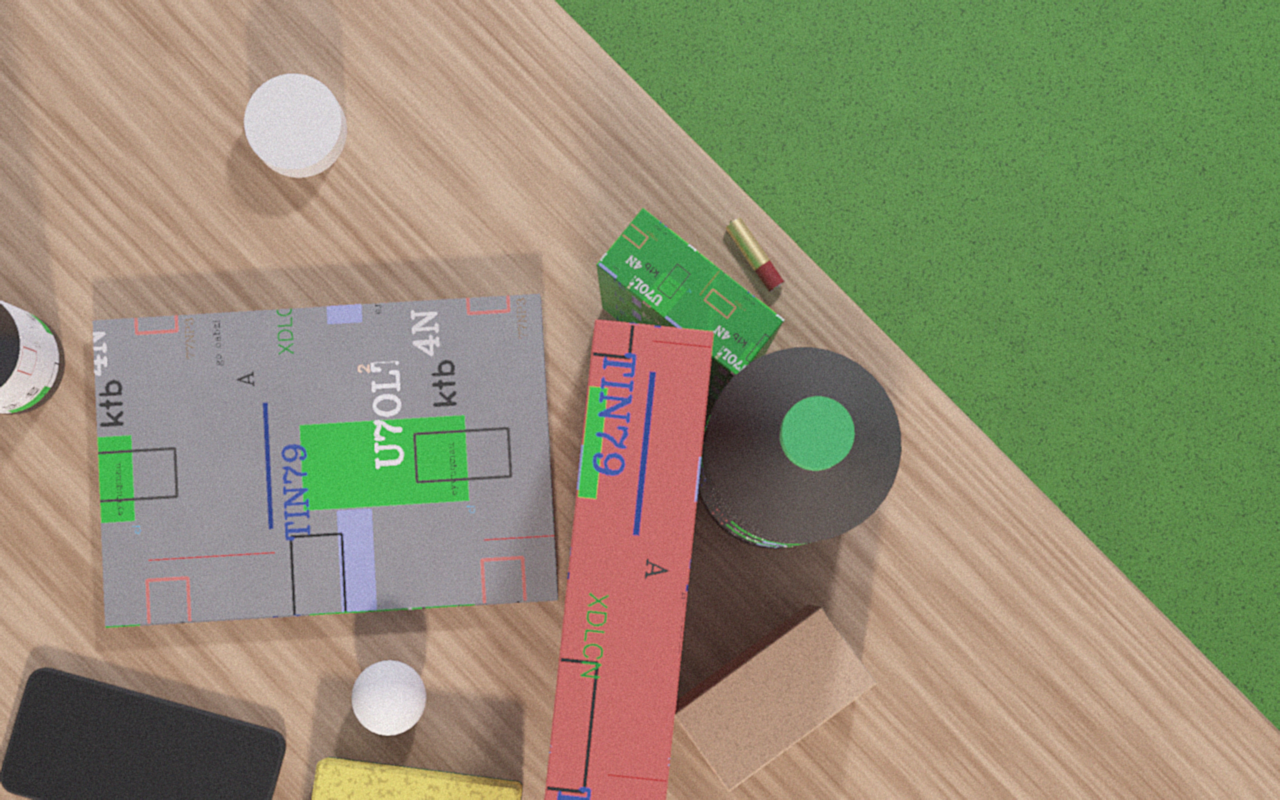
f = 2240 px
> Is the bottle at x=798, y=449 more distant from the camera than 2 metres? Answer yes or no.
no
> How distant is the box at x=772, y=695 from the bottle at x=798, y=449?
0.25 metres
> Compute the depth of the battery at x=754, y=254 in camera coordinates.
1.24 metres
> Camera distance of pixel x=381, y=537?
1.23 metres
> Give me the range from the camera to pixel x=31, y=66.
1.26 metres
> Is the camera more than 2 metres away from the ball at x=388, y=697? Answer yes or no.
no
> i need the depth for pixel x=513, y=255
1.25 metres
